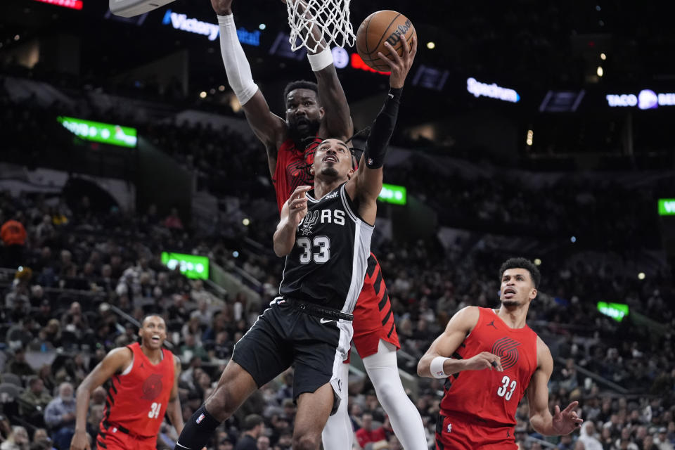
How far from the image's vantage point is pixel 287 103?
6145 mm

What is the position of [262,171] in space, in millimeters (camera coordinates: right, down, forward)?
(-2522, -1788, 28734)

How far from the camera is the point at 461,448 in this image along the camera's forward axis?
6117 millimetres

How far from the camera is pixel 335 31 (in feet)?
19.2

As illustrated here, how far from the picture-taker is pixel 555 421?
5.93 m

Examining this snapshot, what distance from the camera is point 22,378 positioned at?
40.0 feet

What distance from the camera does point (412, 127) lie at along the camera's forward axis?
39938mm

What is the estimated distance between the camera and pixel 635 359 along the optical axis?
22297 millimetres

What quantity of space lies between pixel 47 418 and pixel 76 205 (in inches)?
547

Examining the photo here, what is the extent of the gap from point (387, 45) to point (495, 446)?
9.81ft

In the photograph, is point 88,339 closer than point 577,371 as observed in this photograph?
Yes

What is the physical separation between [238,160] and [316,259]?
23.3 meters

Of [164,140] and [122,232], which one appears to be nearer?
[122,232]

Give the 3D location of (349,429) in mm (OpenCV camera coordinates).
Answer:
(76, 1336, 5582)

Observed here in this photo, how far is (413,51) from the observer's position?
205 inches

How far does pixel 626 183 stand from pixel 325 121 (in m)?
33.2

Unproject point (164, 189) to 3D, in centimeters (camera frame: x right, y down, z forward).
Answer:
(-552, -113, 2727)

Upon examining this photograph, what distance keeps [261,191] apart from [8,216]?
10.7m

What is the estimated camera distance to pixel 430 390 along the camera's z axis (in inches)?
651

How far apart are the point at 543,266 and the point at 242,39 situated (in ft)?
48.8

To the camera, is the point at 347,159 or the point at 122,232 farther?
the point at 122,232

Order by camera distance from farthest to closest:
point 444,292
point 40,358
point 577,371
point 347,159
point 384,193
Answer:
1. point 384,193
2. point 444,292
3. point 577,371
4. point 40,358
5. point 347,159

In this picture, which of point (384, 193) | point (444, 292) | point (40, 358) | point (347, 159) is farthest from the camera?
point (384, 193)
